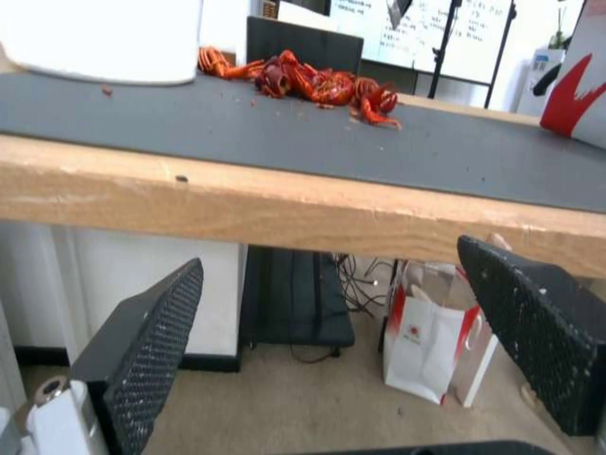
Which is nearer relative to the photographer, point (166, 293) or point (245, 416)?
point (166, 293)

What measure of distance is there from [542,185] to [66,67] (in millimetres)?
417

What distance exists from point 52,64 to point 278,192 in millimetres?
273

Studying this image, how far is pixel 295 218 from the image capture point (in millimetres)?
151

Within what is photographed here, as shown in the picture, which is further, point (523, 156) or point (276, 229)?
point (523, 156)

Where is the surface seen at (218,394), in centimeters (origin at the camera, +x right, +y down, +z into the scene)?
(-26.8, 38.9, 97.7)

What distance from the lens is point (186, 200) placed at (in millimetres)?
144

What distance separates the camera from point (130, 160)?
0.16 m

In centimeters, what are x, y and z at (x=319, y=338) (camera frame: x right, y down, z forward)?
(6.5, 29.5, 113.5)

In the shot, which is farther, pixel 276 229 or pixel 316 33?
pixel 316 33

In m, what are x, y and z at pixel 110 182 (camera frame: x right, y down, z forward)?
(-0.087, -0.017, 0.138)

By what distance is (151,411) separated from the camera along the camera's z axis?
0.266ft

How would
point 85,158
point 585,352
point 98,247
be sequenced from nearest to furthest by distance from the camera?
point 585,352, point 85,158, point 98,247

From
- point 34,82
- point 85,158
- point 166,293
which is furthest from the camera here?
point 34,82

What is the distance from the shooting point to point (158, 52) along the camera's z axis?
311mm

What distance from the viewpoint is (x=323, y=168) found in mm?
188

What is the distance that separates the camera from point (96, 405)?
65mm

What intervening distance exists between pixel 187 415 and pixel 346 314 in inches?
25.11

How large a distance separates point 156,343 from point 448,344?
1067 millimetres

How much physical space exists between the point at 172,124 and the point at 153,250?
759mm

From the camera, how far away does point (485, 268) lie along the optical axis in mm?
103

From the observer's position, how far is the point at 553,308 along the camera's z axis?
2.95 inches

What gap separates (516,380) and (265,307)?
3.364 feet
